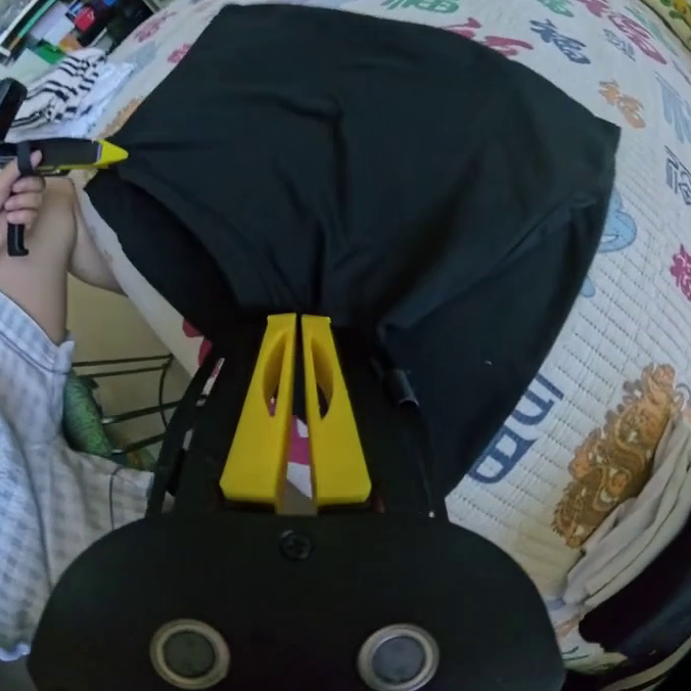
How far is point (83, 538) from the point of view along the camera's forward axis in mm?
143

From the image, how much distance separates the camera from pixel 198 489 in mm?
56

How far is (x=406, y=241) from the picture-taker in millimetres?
164

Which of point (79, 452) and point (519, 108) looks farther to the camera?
point (79, 452)

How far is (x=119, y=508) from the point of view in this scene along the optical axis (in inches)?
7.97

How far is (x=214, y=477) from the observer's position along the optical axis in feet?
0.195

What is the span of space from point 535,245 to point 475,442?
13.1cm

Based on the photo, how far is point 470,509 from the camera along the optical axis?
180 millimetres

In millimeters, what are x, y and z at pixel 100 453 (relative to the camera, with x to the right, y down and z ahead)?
(-284, 137, 247)

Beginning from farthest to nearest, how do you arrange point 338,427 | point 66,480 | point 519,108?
point 66,480
point 519,108
point 338,427

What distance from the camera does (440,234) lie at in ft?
0.516

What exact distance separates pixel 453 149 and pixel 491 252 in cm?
7.4

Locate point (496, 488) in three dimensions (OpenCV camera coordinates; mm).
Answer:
(109, 100, 177)

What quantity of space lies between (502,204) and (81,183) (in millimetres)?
527

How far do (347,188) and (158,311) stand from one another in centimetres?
21.3

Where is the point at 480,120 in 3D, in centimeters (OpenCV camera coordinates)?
(10.2, -15.3, 15.3)

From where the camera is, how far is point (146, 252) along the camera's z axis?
173 millimetres

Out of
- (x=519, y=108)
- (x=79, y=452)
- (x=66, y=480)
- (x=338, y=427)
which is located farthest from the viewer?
(x=79, y=452)

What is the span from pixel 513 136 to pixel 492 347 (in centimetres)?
14.7

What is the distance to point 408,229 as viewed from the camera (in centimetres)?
16.4

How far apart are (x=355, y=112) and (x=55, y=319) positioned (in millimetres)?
423

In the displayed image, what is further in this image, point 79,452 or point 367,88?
point 79,452

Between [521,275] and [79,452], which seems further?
[79,452]
